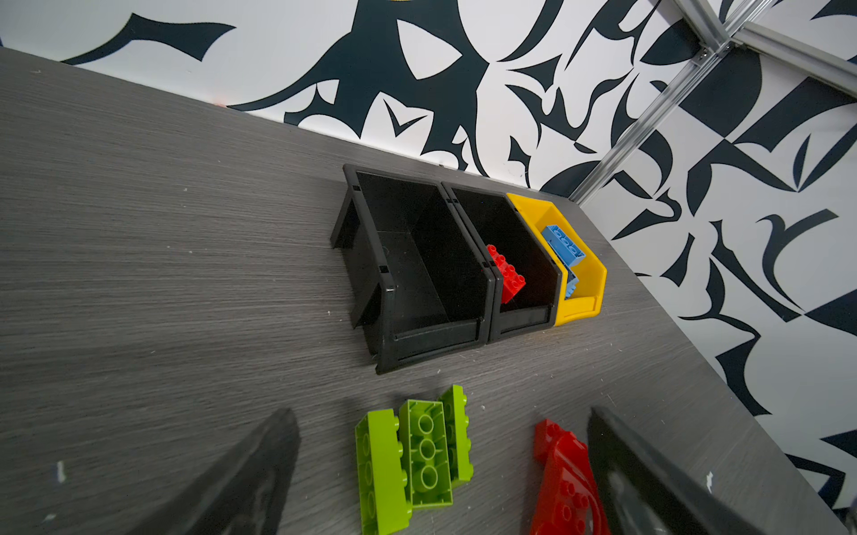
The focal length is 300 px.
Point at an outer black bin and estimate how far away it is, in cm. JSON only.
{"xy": [421, 277], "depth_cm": 36.1}
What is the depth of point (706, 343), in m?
0.690
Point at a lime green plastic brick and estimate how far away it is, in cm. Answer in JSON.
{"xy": [421, 424], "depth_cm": 23.6}
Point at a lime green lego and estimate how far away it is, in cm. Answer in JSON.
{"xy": [453, 398], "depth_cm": 24.6}
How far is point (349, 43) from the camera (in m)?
0.437
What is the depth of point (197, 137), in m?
0.337
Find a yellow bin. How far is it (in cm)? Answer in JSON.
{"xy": [540, 212], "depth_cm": 49.5}
